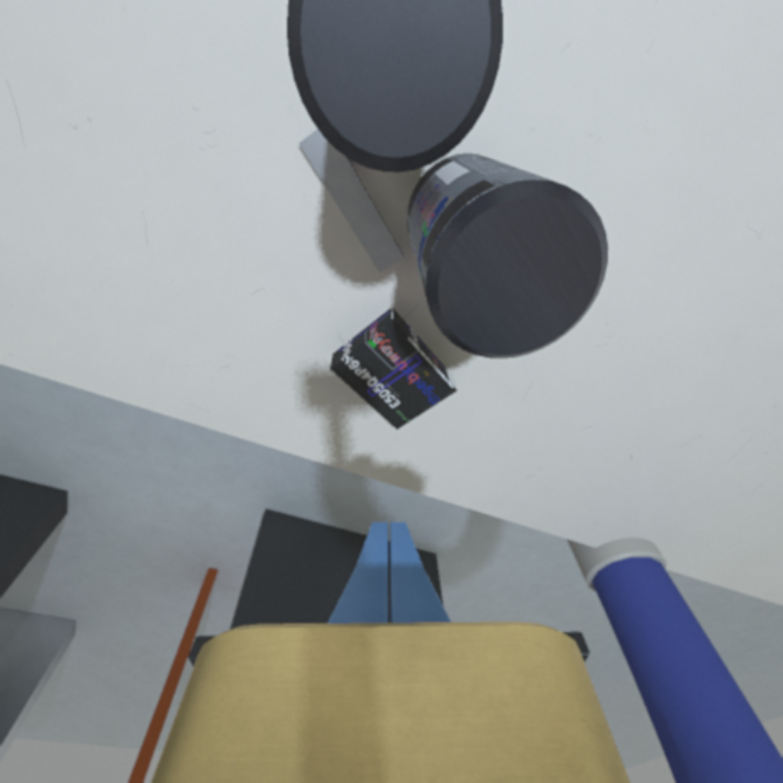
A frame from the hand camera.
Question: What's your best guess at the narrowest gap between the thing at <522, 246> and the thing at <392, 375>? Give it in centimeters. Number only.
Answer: 3.9

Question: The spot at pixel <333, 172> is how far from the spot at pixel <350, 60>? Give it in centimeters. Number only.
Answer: 13.6

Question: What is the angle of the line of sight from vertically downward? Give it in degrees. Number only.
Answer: 35

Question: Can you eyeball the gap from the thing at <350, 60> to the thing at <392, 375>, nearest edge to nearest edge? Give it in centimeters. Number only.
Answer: 9.5

